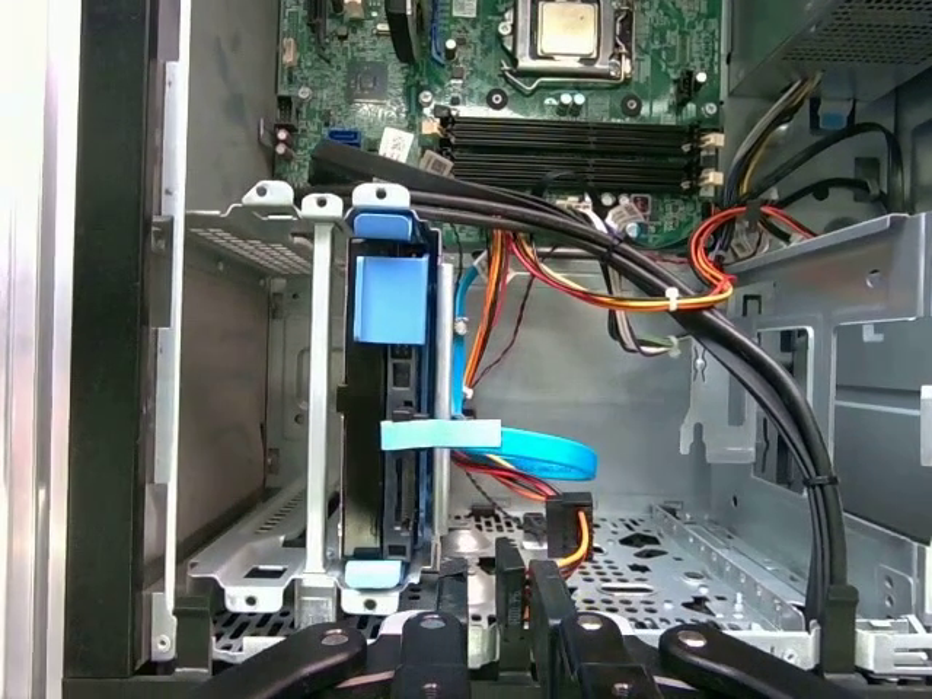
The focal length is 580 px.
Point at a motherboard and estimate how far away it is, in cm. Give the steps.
Pixel: (555, 98)
Endpoints: (275, 124), (717, 124)
Apparent size = 717 - 275 = 442 px
Actual size ≈ 24.1 cm
Distance = focal length · actual size / apparent size = 580 · 24.1 / 442 = 31.6 cm
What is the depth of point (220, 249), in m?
0.237
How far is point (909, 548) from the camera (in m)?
0.181
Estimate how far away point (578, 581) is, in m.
0.230
